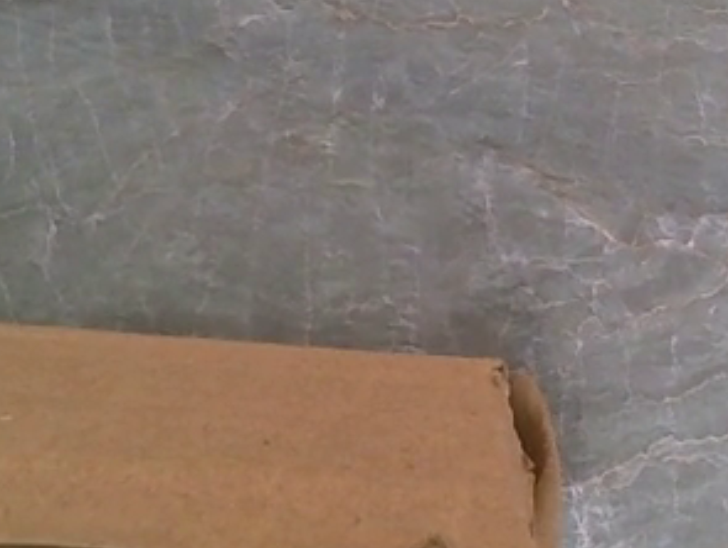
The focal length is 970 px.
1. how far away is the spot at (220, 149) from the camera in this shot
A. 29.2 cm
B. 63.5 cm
A
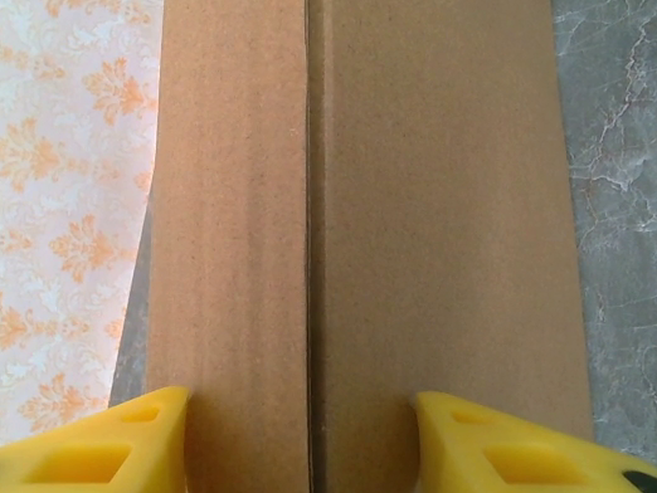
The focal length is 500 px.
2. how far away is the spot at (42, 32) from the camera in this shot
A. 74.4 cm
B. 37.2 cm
B
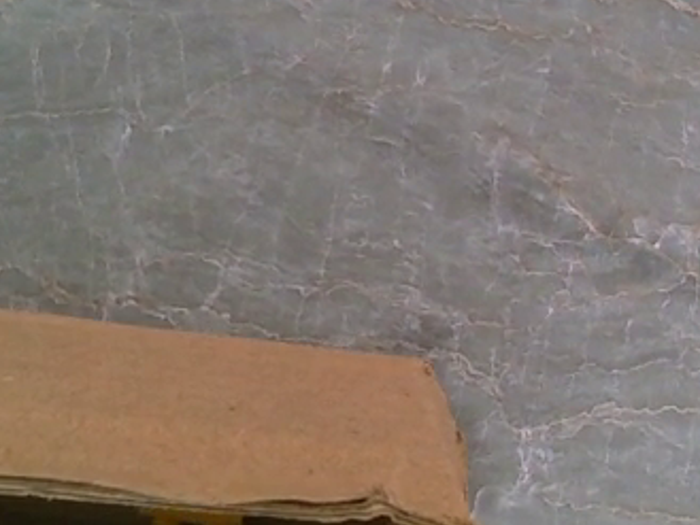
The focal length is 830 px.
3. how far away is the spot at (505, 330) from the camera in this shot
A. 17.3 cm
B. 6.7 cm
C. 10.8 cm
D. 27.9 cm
D
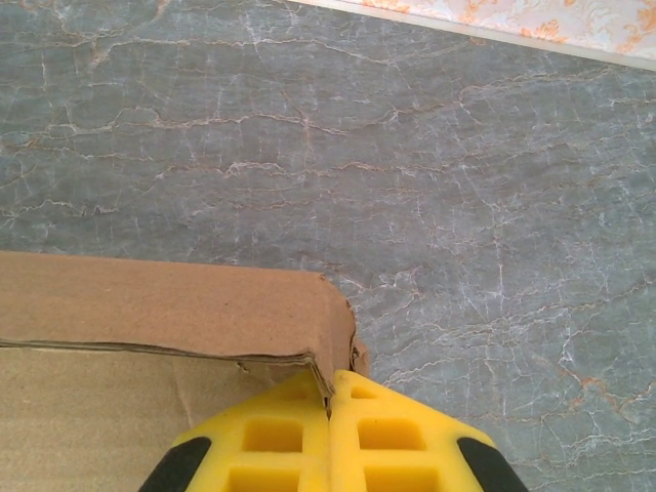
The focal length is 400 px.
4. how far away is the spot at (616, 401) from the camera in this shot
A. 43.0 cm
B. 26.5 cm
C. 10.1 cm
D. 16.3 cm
B
